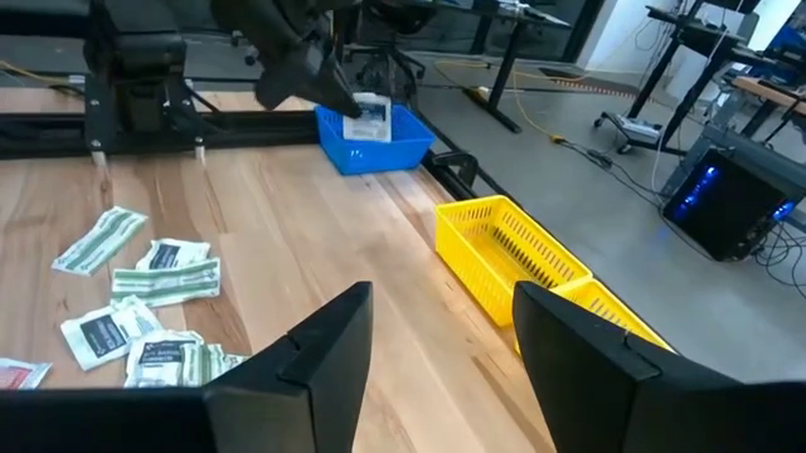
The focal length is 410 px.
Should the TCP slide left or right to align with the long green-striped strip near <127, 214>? Left.
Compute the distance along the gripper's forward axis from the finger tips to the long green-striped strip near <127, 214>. 30 centimeters.
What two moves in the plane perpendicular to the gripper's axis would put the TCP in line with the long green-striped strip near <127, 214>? 31 centimeters left, then 8 centimeters down.
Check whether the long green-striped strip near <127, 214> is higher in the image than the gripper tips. Yes.
